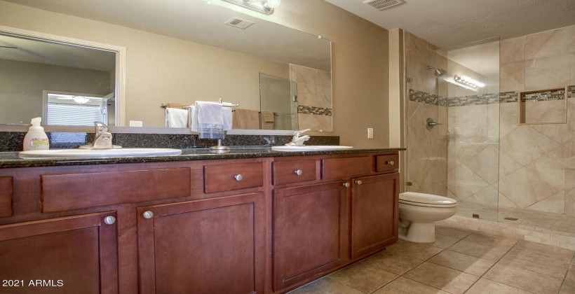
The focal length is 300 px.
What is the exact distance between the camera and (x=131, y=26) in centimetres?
158

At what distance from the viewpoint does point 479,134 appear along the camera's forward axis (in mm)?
3229

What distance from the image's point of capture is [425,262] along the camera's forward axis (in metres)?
2.11

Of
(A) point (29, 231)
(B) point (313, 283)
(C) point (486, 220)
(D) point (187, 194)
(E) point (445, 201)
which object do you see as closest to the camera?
(A) point (29, 231)

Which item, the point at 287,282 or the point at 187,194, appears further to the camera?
the point at 287,282

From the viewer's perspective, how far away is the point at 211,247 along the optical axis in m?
1.22

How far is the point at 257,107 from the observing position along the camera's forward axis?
6.76 feet

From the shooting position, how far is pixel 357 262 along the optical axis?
82.4 inches

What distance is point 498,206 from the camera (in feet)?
10.7

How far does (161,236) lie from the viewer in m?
1.10

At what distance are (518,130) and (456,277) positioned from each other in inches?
99.0

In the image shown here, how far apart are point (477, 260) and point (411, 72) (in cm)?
194

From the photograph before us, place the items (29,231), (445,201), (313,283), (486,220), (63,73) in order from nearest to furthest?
1. (29,231)
2. (63,73)
3. (313,283)
4. (445,201)
5. (486,220)

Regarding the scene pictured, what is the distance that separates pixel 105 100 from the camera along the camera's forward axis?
1494mm

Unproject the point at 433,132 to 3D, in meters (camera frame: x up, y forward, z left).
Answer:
(0.17, 3.44, -1.67)

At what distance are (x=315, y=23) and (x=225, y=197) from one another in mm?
1781

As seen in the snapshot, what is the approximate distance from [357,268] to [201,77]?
62.9 inches

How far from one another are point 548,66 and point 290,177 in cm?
351

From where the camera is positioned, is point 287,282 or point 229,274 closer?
point 229,274

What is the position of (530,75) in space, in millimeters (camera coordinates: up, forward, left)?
(817, 3402, -2763)

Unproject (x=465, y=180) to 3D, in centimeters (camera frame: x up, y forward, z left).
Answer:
(-38, 338, -201)

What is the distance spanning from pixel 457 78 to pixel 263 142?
251 centimetres

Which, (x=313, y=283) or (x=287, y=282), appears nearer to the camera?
(x=287, y=282)
